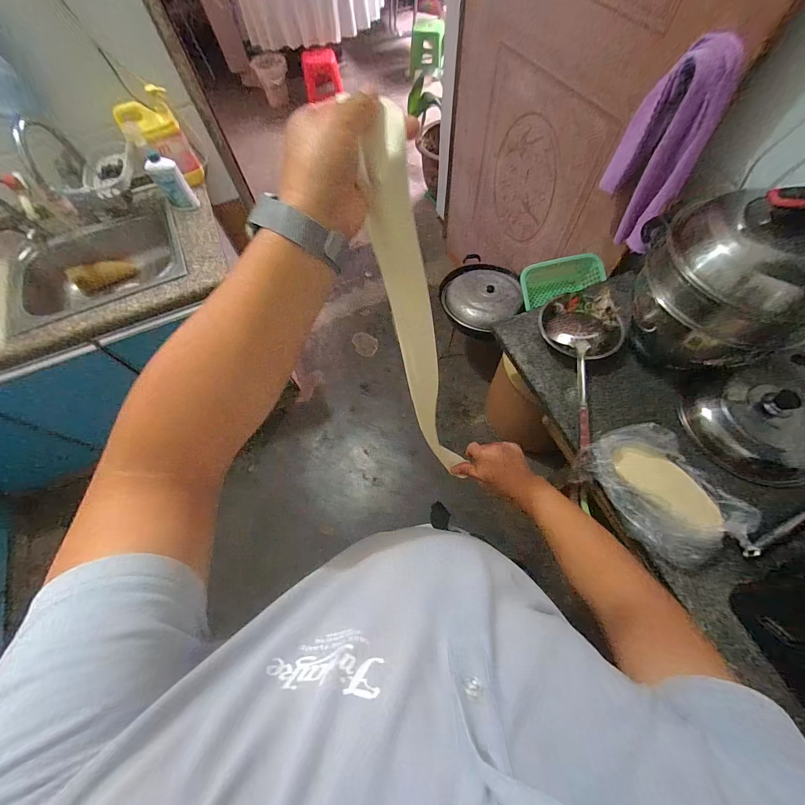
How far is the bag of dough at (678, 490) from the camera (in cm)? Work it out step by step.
Edges: (600, 436), (723, 548)
Real size ≈ 34.3 cm
Size in the image = √((723 − 600)² + (548 − 436)²) = 166 px
Focal length ≈ 340 px
Distance = focal length × real size ÷ size in the image = 340 × 34.3 ÷ 166 = 70.3 cm
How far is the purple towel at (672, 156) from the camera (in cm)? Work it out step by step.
Edges: (729, 33), (614, 243)
Real size ≈ 53.8 cm
Size in the image = √((729 − 614)² + (243 − 33)²) = 239 px
Distance = focal length × real size ÷ size in the image = 340 × 53.8 ÷ 239 = 76.5 cm
